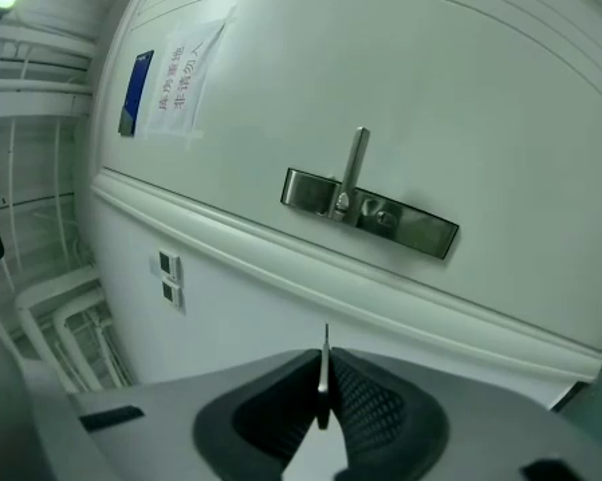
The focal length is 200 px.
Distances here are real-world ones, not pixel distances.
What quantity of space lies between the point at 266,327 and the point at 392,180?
45.6 centimetres

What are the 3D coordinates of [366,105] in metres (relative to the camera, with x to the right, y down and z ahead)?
(0.108, -0.237, 0.304)

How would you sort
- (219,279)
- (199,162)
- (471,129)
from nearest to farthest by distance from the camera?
(471,129), (199,162), (219,279)

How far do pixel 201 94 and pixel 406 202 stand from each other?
1.685 ft

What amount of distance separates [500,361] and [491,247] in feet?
0.928

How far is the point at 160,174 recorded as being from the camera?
1.682ft

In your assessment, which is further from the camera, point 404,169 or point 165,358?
point 165,358

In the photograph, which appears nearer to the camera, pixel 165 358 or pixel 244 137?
pixel 244 137

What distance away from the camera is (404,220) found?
32.0 cm

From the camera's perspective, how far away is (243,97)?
1.237 feet

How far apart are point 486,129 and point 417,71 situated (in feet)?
0.504

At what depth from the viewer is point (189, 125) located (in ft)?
1.439

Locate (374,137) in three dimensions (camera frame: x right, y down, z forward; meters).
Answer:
(0.122, -0.179, 0.312)

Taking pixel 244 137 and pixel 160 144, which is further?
pixel 160 144

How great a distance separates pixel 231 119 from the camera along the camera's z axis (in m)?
0.399

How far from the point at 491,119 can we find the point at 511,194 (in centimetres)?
13.7

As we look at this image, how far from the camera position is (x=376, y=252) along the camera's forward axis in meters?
0.361

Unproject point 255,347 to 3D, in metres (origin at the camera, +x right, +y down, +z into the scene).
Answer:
(-0.138, 0.310, 0.545)

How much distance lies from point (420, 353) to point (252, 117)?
0.629 m

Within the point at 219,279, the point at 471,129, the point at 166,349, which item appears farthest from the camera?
the point at 166,349

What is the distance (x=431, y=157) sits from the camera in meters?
0.286

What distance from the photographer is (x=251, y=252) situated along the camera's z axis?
441 mm

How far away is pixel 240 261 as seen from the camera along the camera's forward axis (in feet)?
1.463
